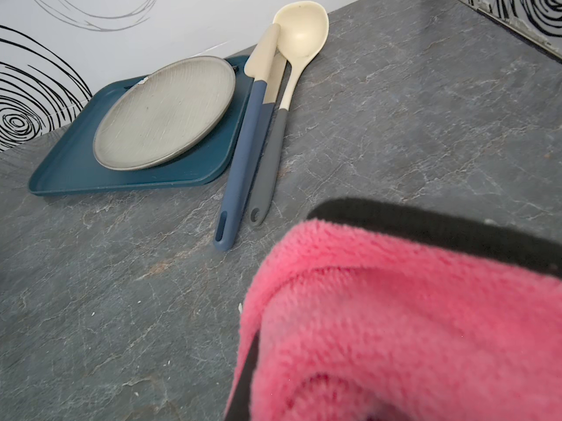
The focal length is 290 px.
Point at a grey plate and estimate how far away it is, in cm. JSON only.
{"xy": [172, 108], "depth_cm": 40.5}
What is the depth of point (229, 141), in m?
0.338
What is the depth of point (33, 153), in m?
0.473
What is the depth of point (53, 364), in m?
0.246
